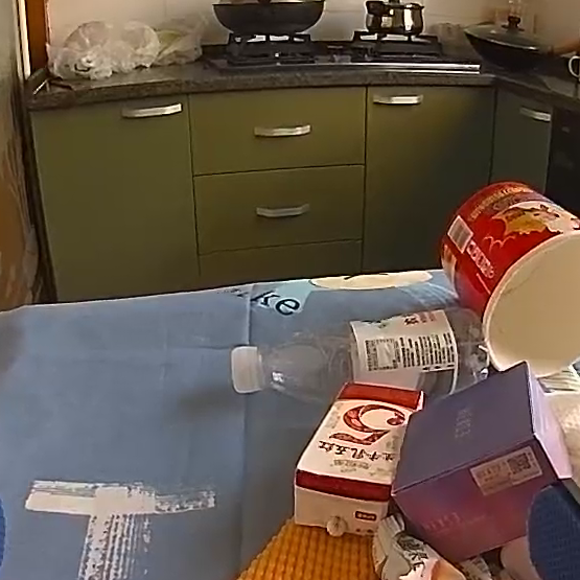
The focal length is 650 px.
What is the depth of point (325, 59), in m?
1.665
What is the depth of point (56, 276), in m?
1.659
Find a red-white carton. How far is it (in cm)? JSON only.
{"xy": [356, 457], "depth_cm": 32.9}
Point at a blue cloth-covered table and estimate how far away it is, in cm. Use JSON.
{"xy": [54, 419], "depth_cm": 43.4}
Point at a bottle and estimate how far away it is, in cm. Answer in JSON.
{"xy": [368, 357], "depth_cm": 41.6}
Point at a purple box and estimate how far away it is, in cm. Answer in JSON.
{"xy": [481, 462], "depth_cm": 27.1}
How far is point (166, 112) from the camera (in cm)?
151.5
